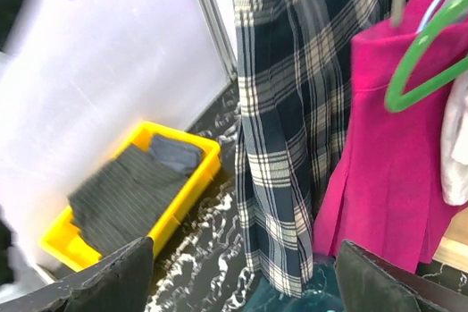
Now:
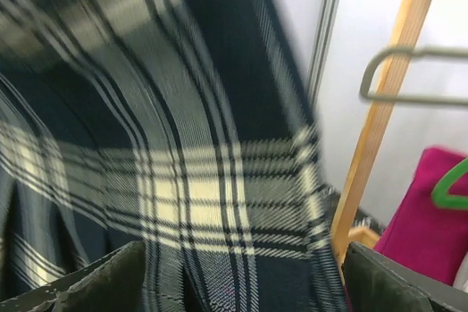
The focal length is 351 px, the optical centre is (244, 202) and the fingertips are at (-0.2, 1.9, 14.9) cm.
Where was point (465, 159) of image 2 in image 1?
[411, 46]
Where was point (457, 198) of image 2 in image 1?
[414, 90]
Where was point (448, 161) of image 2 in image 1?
[389, 54]
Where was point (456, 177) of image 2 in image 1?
[407, 75]
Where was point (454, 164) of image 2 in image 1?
[399, 58]
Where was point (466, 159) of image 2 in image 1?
[412, 46]
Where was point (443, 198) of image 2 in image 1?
[399, 101]
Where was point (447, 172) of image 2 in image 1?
[393, 72]
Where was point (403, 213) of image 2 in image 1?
[359, 128]
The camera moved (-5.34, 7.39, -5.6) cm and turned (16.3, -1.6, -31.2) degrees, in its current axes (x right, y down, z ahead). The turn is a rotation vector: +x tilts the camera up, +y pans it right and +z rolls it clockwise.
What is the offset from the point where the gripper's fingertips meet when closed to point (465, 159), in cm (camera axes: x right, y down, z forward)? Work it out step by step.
In image 1: (411, 46)
Lens distortion: small
With the camera's turn undone = (411, 46) rotated by (-16.3, 1.6, 31.2) degrees = (445, 254)
Parallax in y = 254 - 159 = 95 px
Pixels from centre = 254 - 202 = 52 px
Depth = (focal length * move down - pixels from centre * move ahead) / parallax = (351 * 7.39 - 52 * (-5.6)) / 95 = (2593.89 - (-291.2)) / 95 = 2885.09 / 95 = 30.4 cm
Right of the camera: about 19.4 cm
Down from the camera: about -3.7 cm
Offset = (right, down, depth) - fingertips = (19.4, -3.7, 30.4) - (-0.2, 1.9, 14.9) = (19.6, -5.6, 15.5) cm
Between the fingers? no
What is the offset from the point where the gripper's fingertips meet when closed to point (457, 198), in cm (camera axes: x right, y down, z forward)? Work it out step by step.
In image 1: (414, 90)
Lens distortion: small
With the camera's turn undone = (414, 90) rotated by (-16.3, 1.6, 31.2) degrees = (431, 293)
Parallax in y = 293 - 198 = 95 px
Pixels from centre = 293 - 202 = 91 px
Depth = (focal length * move down - pixels from centre * move ahead) / parallax = (351 * 7.39 - 91 * (-5.6)) / 95 = (2593.89 - (-509.6)) / 95 = 3103.49 / 95 = 32.7 cm
Right of the camera: about 20.1 cm
Down from the camera: about -0.4 cm
Offset = (right, down, depth) - fingertips = (20.1, -0.4, 32.7) - (-0.2, 1.9, 14.9) = (20.3, -2.3, 17.8) cm
Between the fingers? no
